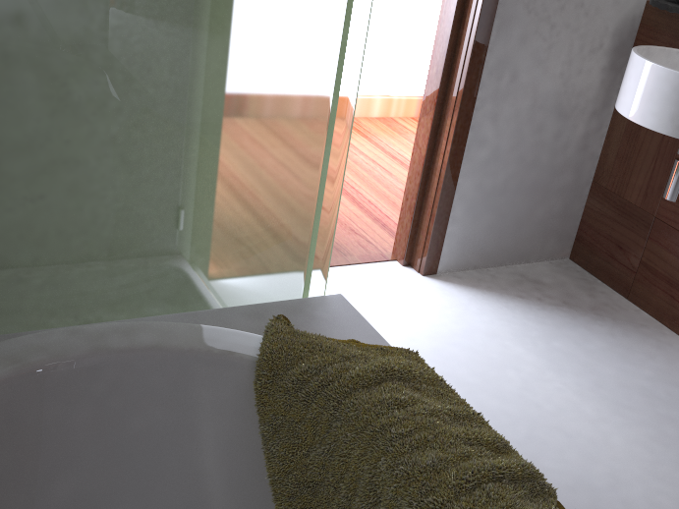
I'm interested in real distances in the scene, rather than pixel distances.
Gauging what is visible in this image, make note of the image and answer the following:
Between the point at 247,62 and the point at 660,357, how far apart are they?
1777 millimetres

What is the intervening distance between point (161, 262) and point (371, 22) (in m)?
2.93

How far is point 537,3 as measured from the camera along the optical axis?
261 centimetres

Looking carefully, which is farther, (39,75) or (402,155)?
(402,155)

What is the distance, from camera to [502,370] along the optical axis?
2439 mm

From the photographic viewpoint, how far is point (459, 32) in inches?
103

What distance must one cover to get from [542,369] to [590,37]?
43.0 inches

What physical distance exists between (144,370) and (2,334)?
250mm

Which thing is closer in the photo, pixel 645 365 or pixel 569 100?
pixel 645 365

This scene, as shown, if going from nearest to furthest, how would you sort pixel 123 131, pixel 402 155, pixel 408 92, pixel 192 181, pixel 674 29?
pixel 123 131
pixel 192 181
pixel 674 29
pixel 402 155
pixel 408 92

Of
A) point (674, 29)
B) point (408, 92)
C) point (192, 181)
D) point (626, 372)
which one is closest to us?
point (192, 181)

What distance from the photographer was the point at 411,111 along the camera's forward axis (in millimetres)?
4519

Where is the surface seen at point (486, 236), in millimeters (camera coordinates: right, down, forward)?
(506, -62, 2965)

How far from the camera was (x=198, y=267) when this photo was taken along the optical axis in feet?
5.21

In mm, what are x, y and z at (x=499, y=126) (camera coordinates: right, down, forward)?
(511, -409, 2764)

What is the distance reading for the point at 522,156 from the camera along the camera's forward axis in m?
2.87

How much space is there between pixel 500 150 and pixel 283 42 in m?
1.48

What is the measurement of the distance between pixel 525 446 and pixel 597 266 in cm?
115

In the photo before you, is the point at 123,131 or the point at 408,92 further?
the point at 408,92

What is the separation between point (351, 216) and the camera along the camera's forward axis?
3.25 metres

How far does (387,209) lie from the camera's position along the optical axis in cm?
337

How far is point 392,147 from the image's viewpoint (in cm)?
405

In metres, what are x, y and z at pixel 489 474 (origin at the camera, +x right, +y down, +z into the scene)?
(0.21, 0.31, 1.20)
